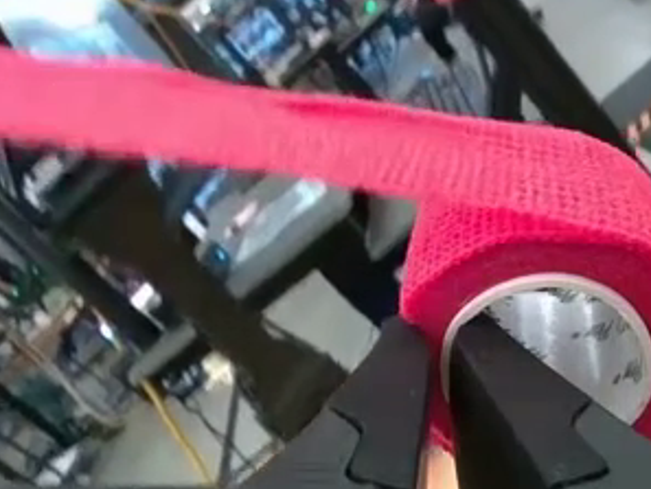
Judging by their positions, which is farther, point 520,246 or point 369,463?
point 520,246

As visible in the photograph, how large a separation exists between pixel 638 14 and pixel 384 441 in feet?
12.962

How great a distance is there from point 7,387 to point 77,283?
3.399 meters

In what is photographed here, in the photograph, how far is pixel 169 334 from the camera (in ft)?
3.716

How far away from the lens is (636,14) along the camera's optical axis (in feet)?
11.482

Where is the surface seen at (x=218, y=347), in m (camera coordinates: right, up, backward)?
(-0.090, -0.087, -0.613)

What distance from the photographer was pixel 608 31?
11.765ft

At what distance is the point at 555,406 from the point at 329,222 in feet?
3.065

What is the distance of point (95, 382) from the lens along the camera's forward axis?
14.386ft

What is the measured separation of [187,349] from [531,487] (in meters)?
1.048

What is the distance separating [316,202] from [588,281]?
1015 millimetres

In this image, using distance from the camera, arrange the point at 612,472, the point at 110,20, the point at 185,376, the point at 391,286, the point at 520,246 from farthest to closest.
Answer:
the point at 110,20 > the point at 185,376 > the point at 391,286 > the point at 520,246 > the point at 612,472

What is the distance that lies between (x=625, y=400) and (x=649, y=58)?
3.354 m

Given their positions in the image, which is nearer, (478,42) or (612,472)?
(612,472)

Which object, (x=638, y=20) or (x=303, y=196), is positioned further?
(x=638, y=20)

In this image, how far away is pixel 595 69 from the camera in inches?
131.44

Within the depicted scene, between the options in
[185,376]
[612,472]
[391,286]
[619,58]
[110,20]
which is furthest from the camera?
[619,58]

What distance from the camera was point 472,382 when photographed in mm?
85

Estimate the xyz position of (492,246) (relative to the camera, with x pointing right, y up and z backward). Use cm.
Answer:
(2.3, 0.0, -9.6)

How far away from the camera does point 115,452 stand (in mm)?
4261

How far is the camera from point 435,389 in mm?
99

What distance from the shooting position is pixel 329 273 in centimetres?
104.4

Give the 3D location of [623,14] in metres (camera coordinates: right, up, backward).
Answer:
(1.583, 1.222, -3.619)
